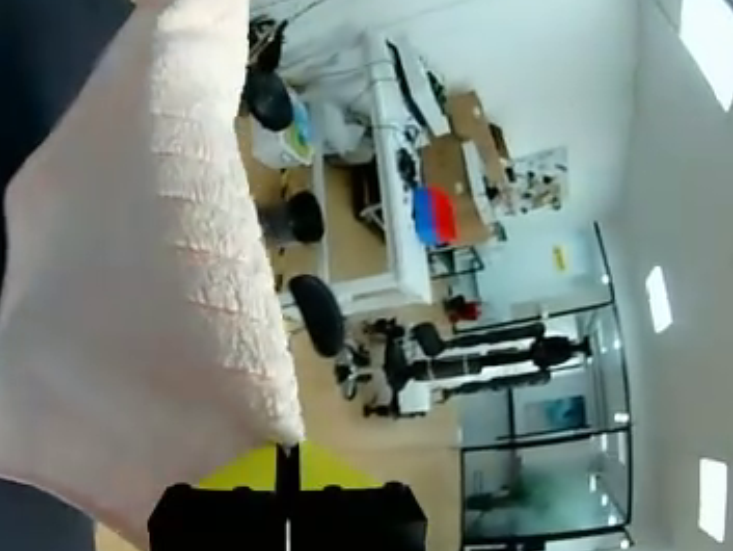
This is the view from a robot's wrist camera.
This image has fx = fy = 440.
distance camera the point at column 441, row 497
3.71 m
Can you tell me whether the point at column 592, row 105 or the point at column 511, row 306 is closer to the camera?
the point at column 592, row 105
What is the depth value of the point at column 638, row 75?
2.52 m
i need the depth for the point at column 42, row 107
0.43 m
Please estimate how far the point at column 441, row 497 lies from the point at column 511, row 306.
2.31 m
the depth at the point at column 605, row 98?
2.81 m
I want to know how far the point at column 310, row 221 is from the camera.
2.04 m
